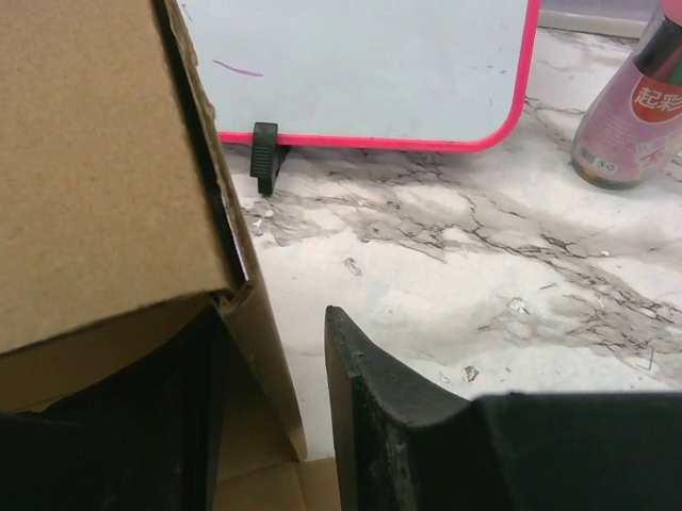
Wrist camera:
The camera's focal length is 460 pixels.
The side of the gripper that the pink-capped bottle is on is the right.
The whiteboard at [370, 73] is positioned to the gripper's right.
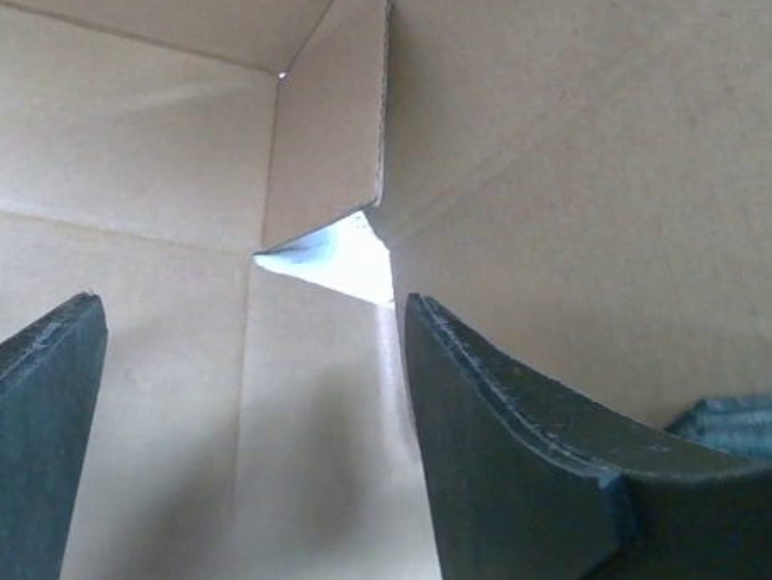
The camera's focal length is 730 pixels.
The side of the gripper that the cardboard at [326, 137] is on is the right.
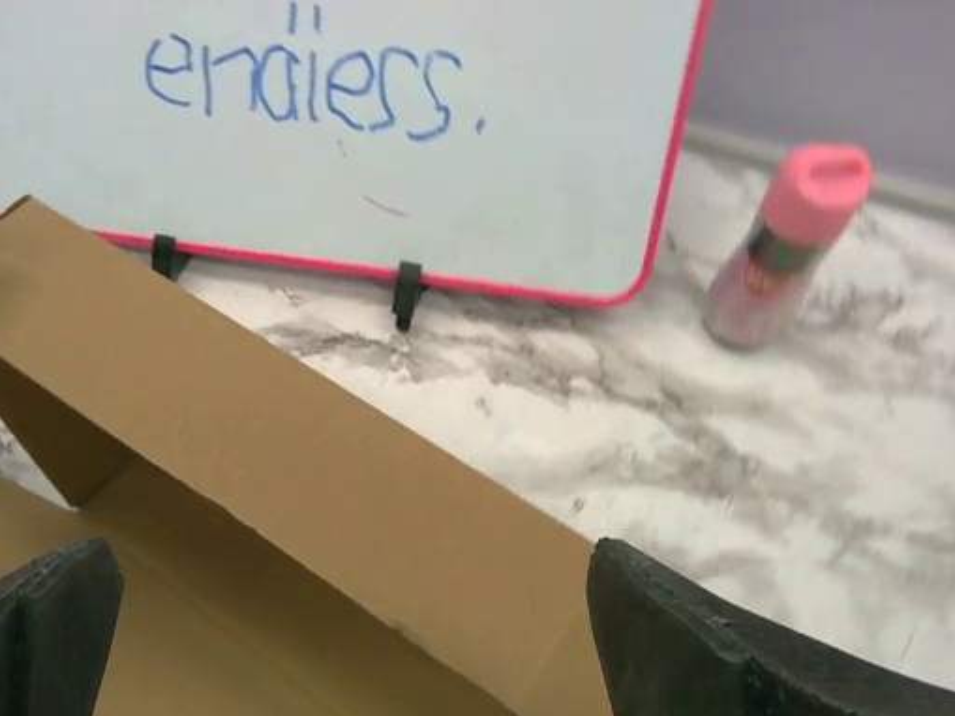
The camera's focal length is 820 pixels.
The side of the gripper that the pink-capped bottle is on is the right.
